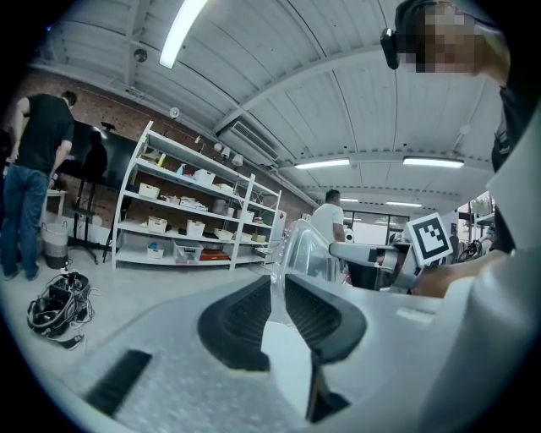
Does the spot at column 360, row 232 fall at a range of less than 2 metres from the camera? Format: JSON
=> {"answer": false}
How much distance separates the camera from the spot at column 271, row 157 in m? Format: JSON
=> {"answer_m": 3.06}
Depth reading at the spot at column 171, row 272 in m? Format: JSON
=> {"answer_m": 1.59}
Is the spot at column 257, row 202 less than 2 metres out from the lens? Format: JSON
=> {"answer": false}
